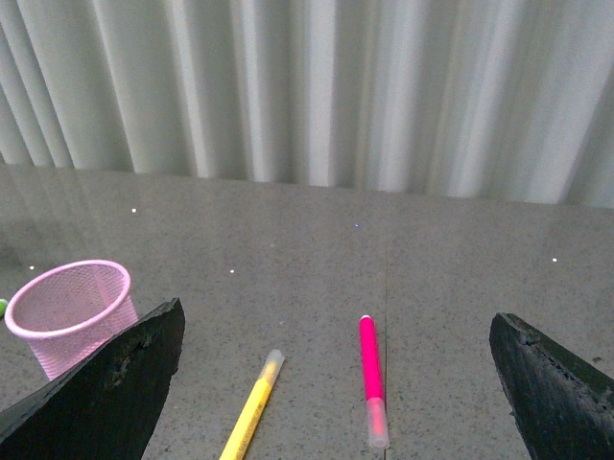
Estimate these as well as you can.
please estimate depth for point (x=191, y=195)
Point (x=191, y=195) sits 26.1 in from the camera.
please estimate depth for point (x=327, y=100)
Point (x=327, y=100) sits 24.6 in from the camera.
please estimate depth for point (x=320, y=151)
Point (x=320, y=151) sits 26.7 in from the camera.
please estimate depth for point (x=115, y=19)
Point (x=115, y=19) sits 23.8 in from the camera.
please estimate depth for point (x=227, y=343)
Point (x=227, y=343) sits 15.0 in from the camera.
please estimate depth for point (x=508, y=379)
Point (x=508, y=379) sits 3.6 in from the camera.
